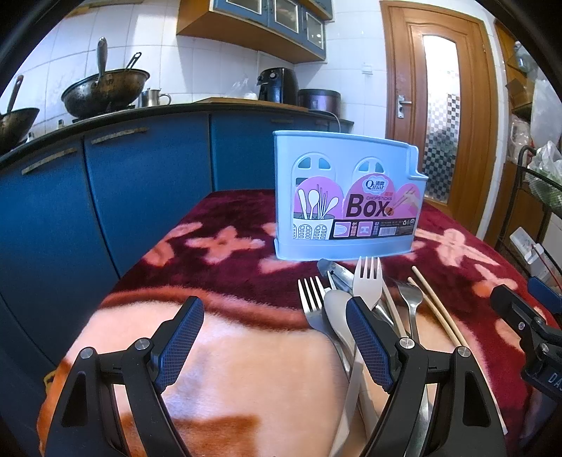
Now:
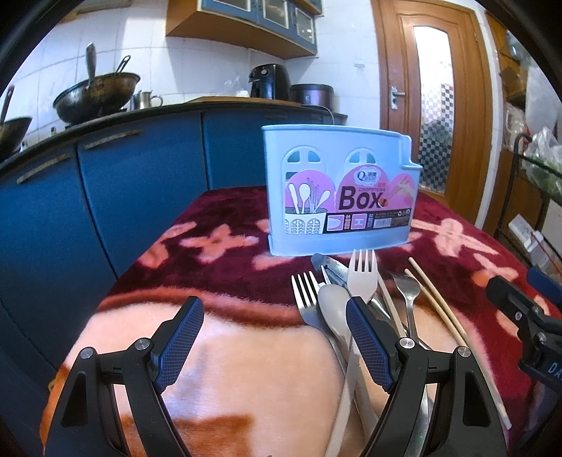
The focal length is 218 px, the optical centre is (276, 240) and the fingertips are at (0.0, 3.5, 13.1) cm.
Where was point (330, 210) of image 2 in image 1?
[337, 217]
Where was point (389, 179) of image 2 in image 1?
[396, 188]
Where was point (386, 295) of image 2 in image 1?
[390, 302]
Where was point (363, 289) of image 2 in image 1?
[368, 295]
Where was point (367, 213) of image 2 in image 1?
[373, 221]
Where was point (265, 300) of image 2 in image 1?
[272, 303]
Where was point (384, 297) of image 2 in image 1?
[388, 304]
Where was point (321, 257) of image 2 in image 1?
[327, 263]
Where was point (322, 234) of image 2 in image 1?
[328, 240]
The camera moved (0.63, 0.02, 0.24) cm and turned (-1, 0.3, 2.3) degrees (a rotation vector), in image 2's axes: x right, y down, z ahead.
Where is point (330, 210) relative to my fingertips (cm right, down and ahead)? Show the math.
Same point in image 1: (337, 217)
Lens distortion: small
Corrected for the turn = (337, 217) rotated by (1, -0.3, -2.3) degrees = (335, 211)
Disparity in x = 335 - 330 = 5 px, too small to triangulate
Estimated depth ≈ 21.8 cm
Right of the camera ≈ 5.6 cm
Down from the camera ≈ -3.1 cm
From the fingertips = (right, down, depth) - fingertips = (5.6, -3.1, 21.8) - (0.0, 3.5, 13.1) = (5.6, -6.6, 8.7) cm
Between the fingers? no
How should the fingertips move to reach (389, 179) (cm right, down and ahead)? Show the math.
Same point in image 1: (396, 188)
Lens distortion: too large to triangulate
Estimated depth ≈ 20.6 cm
Right of the camera ≈ 12.3 cm
Down from the camera ≈ -6.7 cm
From the fingertips = (right, down, depth) - fingertips = (12.3, -6.7, 20.6) - (0.0, 3.5, 13.1) = (12.3, -10.2, 7.5) cm
Between the fingers? no
